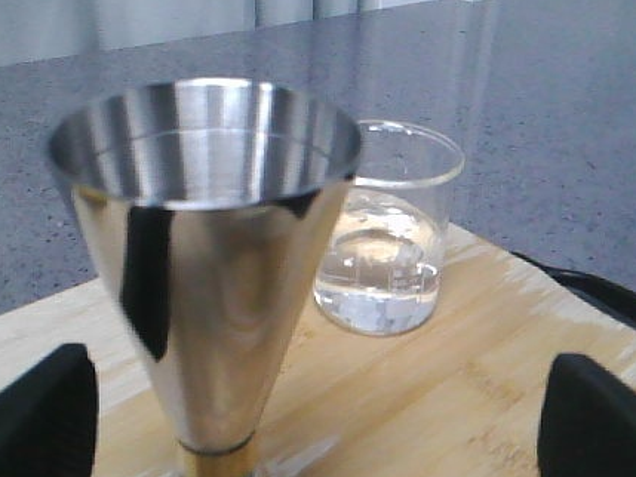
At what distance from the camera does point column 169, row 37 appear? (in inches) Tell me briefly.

Point column 169, row 37 sits 23.9 inches from the camera.

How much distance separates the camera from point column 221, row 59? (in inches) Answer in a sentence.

The camera sees point column 221, row 59 at a depth of 22.1 inches.

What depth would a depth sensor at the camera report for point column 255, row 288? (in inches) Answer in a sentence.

Point column 255, row 288 lies at roughly 4.1 inches from the camera.

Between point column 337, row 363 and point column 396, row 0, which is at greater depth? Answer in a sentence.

In terms of distance to the camera, between point column 337, row 363 and point column 396, row 0 the larger belongs to point column 396, row 0.

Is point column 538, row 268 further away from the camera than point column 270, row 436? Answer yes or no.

Yes

